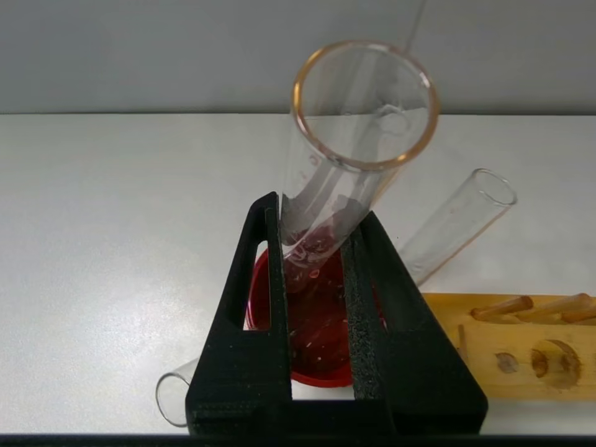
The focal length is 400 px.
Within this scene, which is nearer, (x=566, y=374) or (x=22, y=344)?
(x=566, y=374)

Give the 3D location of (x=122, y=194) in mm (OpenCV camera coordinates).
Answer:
(-148, -25, 328)

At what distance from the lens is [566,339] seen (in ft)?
0.659

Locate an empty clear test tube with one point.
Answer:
(343, 187)

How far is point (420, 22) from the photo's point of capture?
0.270 meters

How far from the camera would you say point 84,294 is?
298 millimetres

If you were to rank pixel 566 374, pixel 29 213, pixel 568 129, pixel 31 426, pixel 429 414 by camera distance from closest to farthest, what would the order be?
pixel 429 414 < pixel 566 374 < pixel 31 426 < pixel 29 213 < pixel 568 129

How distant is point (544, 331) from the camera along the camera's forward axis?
0.202 m

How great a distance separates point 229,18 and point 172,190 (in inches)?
5.54

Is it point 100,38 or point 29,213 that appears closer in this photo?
point 100,38

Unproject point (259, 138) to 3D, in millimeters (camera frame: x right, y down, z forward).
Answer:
(-34, -73, 346)

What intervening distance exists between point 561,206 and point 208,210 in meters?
0.278

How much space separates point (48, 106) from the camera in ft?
1.144

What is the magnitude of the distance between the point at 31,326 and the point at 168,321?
4.15 inches

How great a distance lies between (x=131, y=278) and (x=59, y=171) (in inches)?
4.88

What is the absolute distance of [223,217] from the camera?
320mm

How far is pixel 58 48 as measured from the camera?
0.287 metres

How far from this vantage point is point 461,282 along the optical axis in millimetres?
301
